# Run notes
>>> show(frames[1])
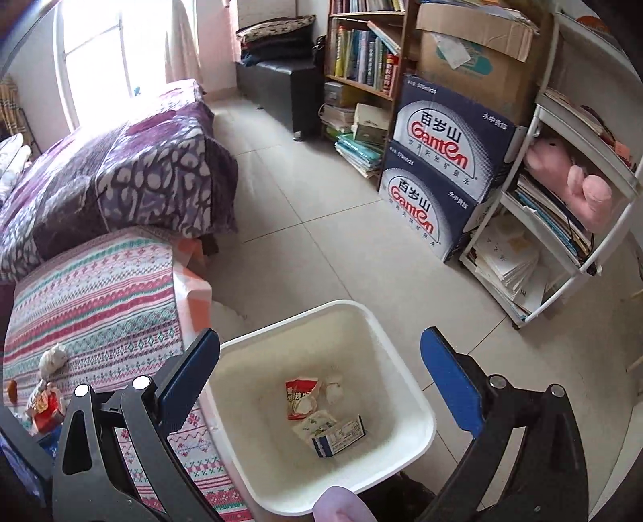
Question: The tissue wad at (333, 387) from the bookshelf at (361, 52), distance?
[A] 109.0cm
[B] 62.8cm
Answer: A

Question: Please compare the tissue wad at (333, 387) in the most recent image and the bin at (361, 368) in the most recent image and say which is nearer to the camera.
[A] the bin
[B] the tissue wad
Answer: A

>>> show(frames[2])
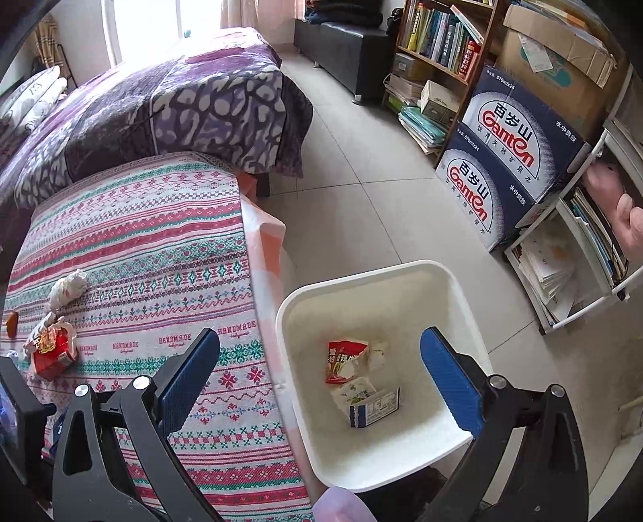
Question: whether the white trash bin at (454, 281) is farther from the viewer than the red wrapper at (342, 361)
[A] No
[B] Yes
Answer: A

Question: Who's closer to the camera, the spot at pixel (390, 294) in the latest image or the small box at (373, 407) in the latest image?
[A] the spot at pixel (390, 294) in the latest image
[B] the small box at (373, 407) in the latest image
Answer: A

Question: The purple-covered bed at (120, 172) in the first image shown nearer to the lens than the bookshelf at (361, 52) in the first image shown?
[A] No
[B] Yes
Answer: B

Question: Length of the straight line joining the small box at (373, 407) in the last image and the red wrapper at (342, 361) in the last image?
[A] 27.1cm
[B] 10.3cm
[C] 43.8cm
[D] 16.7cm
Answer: B

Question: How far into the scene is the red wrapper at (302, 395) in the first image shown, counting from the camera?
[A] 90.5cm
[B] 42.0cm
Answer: B

